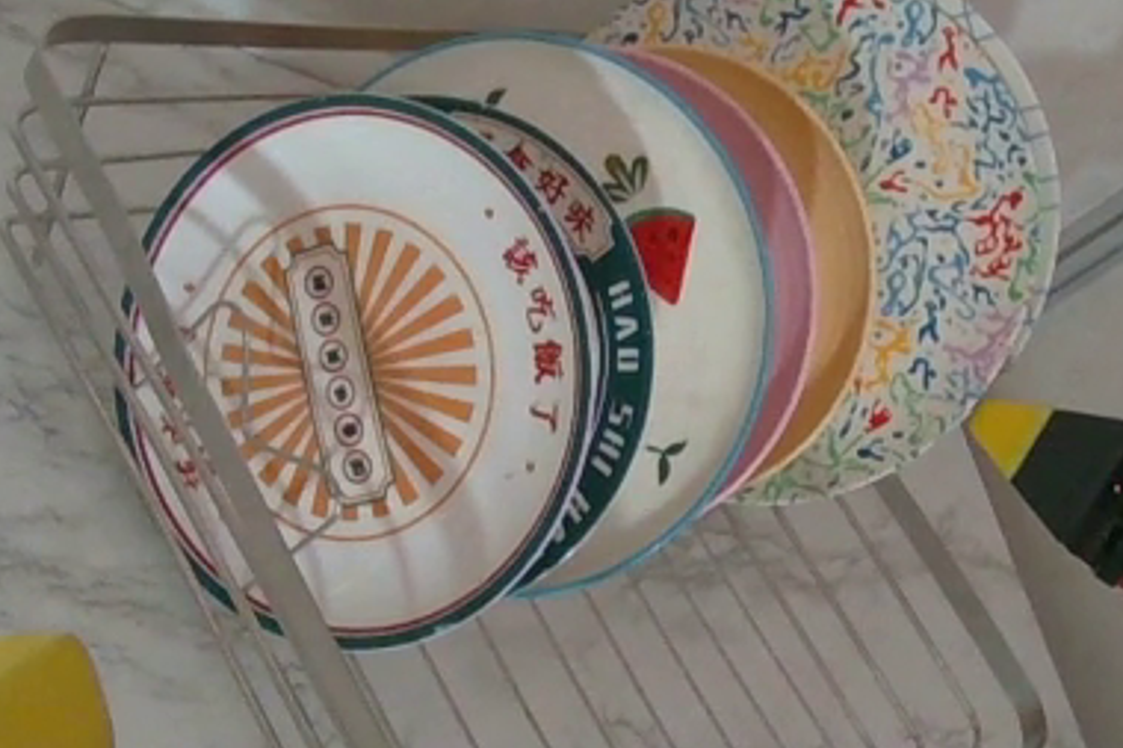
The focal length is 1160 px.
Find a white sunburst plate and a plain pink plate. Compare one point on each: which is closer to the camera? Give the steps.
White sunburst plate: pixel (462, 412), depth ≈ 37.5 cm
Plain pink plate: pixel (769, 187), depth ≈ 41.9 cm
Comparison: 37.5 < 41.9
Closer to the camera: white sunburst plate
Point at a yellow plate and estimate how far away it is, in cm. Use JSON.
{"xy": [796, 131], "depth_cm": 46.2}
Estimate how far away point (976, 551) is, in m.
0.800
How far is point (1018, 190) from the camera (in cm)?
53.0
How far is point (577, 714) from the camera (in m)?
0.496
